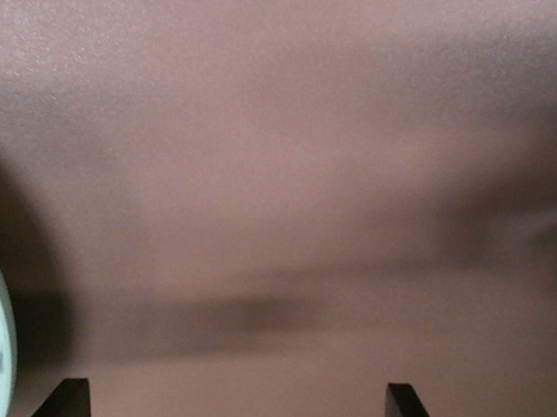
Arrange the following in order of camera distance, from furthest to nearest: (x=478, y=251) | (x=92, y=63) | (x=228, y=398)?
(x=228, y=398) > (x=478, y=251) > (x=92, y=63)

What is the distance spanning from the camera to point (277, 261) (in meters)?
0.211

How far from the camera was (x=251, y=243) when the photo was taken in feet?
0.683

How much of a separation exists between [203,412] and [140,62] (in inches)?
6.21

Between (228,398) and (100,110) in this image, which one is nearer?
(100,110)

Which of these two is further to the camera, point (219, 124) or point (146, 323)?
point (146, 323)

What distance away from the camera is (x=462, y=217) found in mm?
205

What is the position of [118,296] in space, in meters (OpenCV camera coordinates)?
(-0.069, 0.038, 0.215)

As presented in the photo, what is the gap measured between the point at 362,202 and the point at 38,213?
133 millimetres

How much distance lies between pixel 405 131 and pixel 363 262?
5.7 centimetres

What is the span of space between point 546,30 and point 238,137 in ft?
0.394

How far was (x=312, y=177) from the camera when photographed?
7.89 inches

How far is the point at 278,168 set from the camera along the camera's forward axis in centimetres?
19.9

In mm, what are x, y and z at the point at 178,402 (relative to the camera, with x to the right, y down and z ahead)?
(-46, 90, 230)

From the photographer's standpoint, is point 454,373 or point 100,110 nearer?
point 100,110

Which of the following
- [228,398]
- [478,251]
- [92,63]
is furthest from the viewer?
[228,398]

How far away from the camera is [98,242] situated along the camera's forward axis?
20.8 centimetres

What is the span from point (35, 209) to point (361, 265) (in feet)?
0.450

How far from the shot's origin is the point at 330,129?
195mm

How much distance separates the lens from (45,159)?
198 mm

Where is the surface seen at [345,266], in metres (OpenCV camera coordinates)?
(0.028, 0.025, 0.211)

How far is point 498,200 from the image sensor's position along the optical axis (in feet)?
0.666

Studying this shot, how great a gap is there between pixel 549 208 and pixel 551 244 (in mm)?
16
